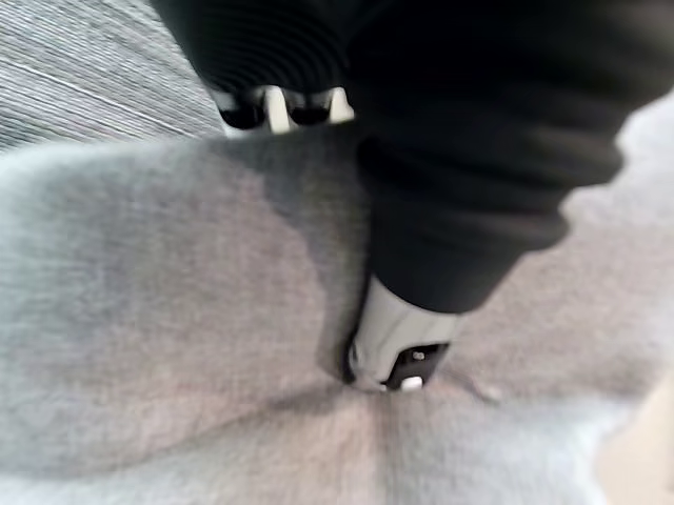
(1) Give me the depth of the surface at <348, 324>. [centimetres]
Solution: 10.6cm
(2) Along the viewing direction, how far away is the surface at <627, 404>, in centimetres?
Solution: 7.8cm
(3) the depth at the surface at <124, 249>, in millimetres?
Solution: 91mm
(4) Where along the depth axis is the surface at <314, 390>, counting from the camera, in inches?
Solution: 3.2in
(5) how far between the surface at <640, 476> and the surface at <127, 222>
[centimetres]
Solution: 14.9cm
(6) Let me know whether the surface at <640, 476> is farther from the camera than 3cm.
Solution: yes
